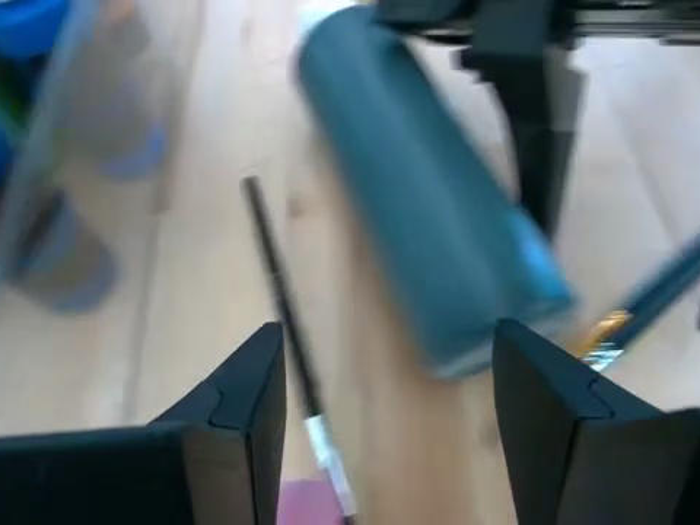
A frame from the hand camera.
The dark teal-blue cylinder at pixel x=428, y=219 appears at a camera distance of 148mm.
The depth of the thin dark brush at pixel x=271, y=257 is 184mm.
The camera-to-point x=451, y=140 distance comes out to 159mm.
